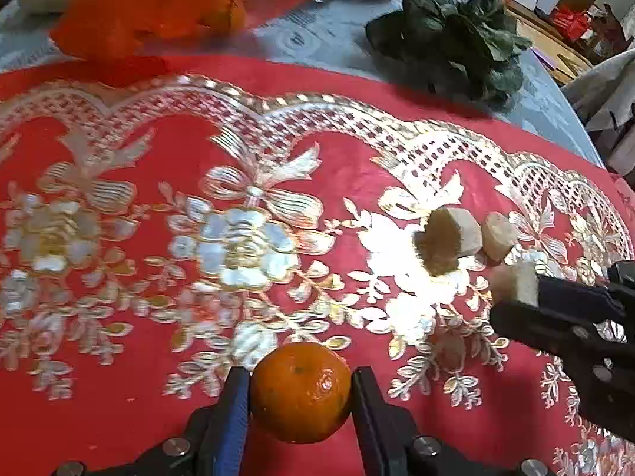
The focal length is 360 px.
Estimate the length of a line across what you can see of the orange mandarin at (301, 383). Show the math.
Physical size ≈ 3.4 cm
Edge pixels: (300, 444), (302, 342)
Apparent size = √((302 − 300)² + (444 − 342)²) = 102 px
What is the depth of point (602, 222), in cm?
28.1
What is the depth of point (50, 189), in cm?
17.4
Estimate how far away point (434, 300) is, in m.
0.197
